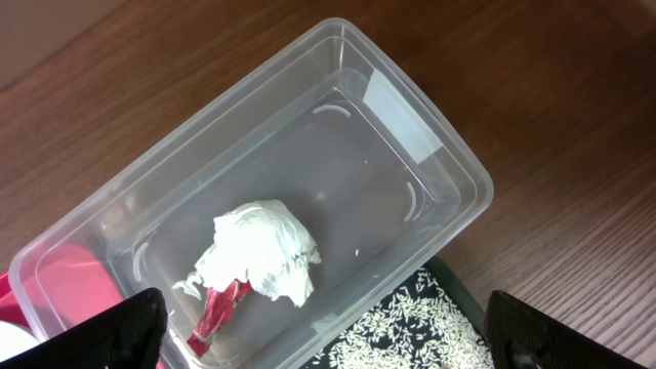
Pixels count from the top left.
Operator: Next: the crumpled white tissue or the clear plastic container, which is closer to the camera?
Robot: crumpled white tissue
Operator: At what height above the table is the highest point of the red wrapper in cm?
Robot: 3.1
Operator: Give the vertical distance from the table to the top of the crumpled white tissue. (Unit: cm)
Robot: 4.8
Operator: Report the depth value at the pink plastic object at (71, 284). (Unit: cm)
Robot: 26.9
